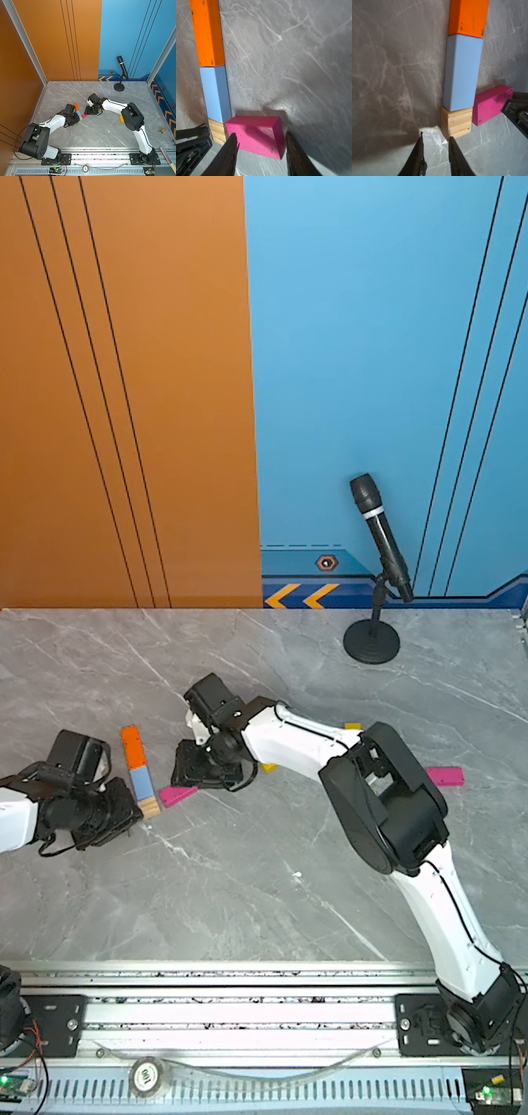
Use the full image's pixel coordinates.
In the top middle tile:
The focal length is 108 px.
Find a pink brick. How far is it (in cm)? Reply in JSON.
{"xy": [257, 136], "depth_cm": 9.7}
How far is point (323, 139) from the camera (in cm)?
8.1
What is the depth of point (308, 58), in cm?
7.6
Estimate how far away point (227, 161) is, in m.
0.07
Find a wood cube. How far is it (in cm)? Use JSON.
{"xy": [218, 132], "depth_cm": 13.1}
